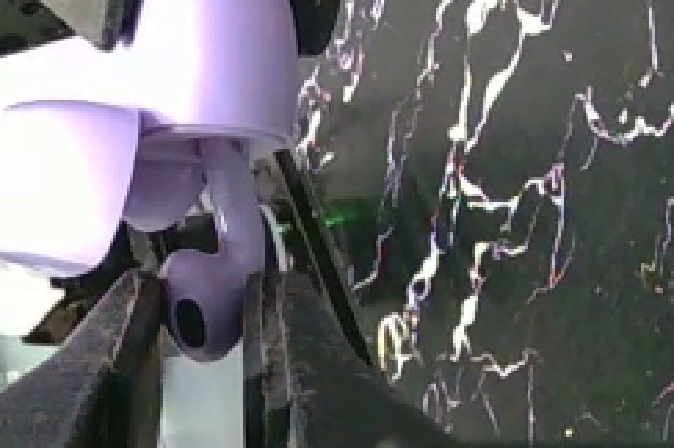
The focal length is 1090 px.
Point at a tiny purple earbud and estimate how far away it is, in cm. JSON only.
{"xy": [205, 283], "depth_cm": 14.4}
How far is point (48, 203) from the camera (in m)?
0.134
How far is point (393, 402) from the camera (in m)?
0.094
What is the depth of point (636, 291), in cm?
30.6
